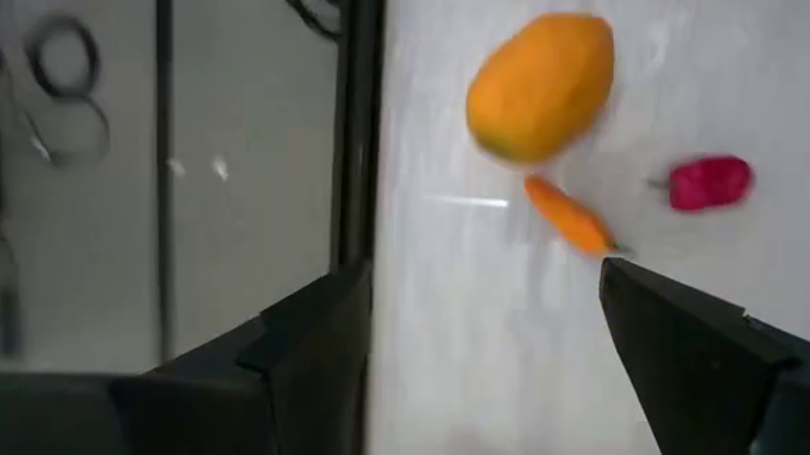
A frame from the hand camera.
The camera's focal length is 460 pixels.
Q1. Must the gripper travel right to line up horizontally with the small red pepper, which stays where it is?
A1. Yes

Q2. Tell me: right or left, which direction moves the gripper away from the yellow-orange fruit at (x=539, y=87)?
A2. left

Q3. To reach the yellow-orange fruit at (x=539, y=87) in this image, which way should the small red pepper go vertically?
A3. up

